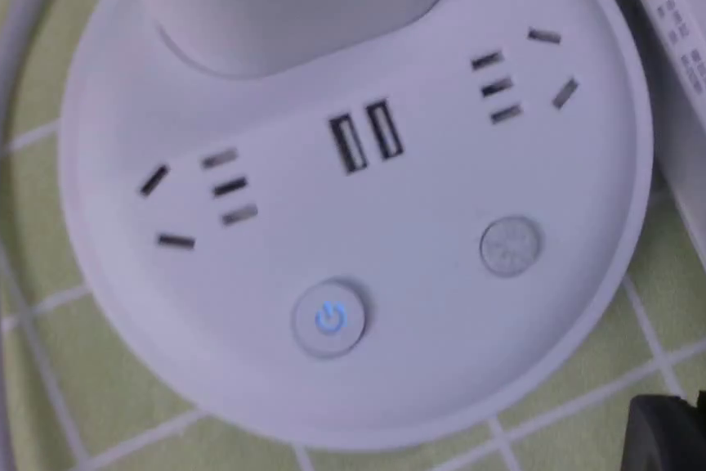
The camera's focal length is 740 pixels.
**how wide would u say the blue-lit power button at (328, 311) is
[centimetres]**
1.6 cm.

